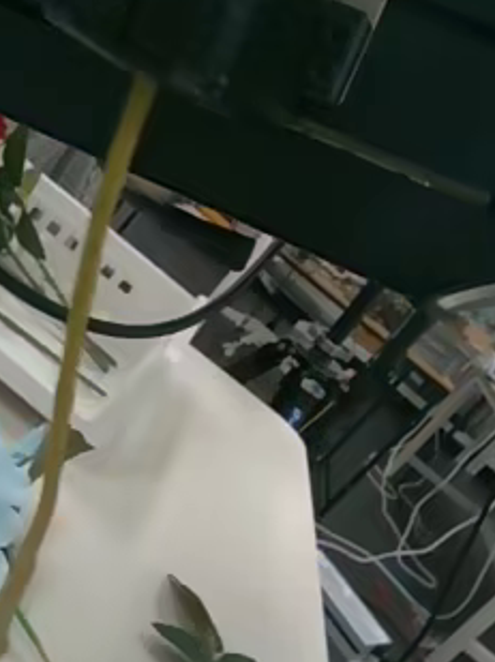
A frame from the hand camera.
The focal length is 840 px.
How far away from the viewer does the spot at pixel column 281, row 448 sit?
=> around 1080 millimetres
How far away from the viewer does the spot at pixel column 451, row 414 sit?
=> around 4070 millimetres
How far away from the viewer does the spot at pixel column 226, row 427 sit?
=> around 1002 millimetres
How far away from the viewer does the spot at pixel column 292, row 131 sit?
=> around 145 millimetres
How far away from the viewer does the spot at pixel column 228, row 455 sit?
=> around 931 millimetres
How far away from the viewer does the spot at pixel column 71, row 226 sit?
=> around 887 millimetres
